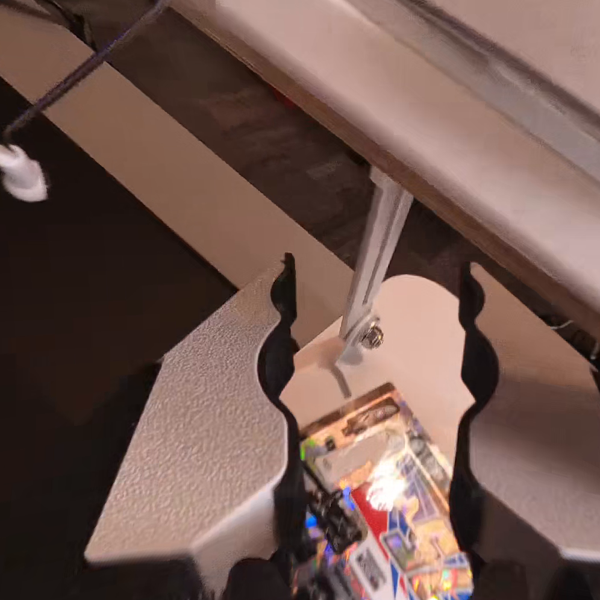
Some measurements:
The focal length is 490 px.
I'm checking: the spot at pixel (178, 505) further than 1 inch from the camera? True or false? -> True
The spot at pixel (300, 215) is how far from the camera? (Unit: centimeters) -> About 143.2 centimeters
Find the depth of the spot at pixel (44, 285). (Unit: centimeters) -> About 22.1 centimeters
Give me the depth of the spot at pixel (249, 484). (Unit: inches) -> About 2.8 inches
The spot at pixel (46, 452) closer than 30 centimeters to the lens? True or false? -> True
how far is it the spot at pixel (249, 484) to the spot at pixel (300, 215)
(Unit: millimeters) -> About 1387 millimeters
